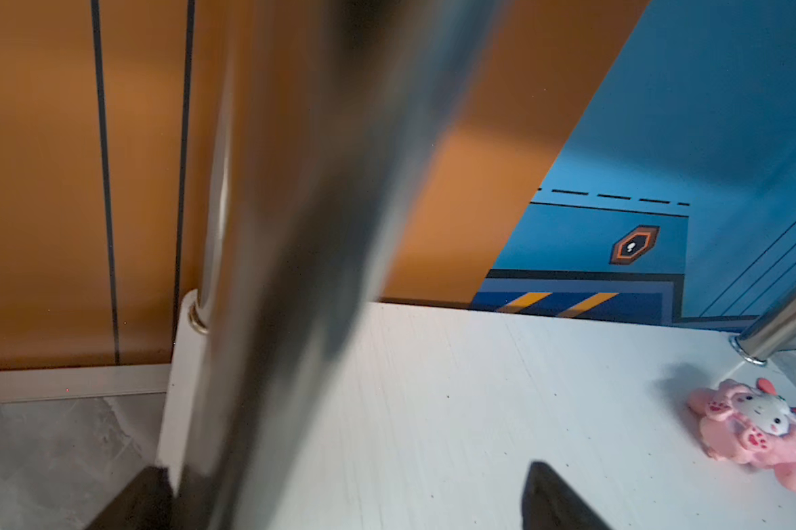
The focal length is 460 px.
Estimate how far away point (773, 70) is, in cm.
30.7
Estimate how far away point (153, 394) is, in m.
0.31
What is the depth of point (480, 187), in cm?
31.0
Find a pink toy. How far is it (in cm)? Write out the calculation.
Location: (758, 432)
Endpoints: (744, 464), (774, 389)
Span in pixels = sqrt((774 - 744)^2 + (464 - 389)^2) = 81 px
Physical span ≈ 5.5 cm
Depth = focal length * physical span / span in pixels = 460 * 5.5 / 81 = 31.2 cm
